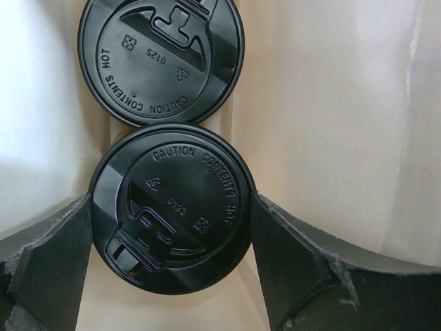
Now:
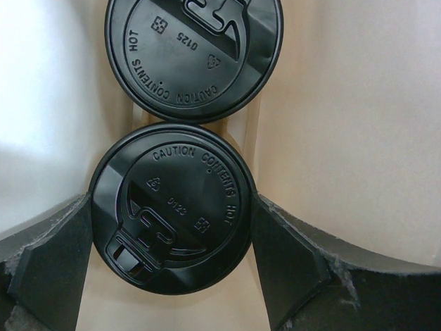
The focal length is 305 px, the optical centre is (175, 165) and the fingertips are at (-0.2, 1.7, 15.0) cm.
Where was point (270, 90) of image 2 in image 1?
[239, 95]
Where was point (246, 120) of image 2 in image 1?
[220, 124]
